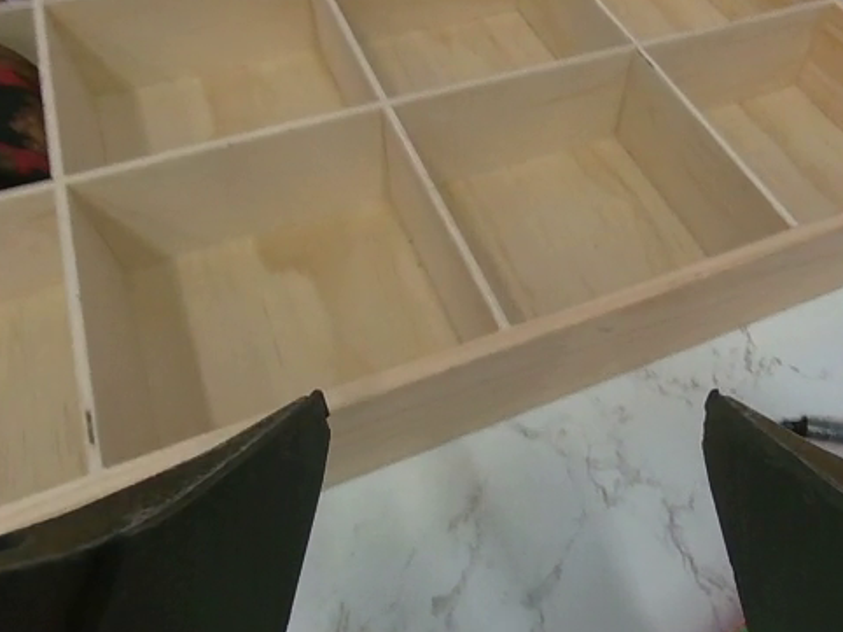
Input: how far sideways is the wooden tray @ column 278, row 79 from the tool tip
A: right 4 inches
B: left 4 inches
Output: B
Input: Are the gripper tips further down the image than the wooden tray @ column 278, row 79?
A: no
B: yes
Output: B
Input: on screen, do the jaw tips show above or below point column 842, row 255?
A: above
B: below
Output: B
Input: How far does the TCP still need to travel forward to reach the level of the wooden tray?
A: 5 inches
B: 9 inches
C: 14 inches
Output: B
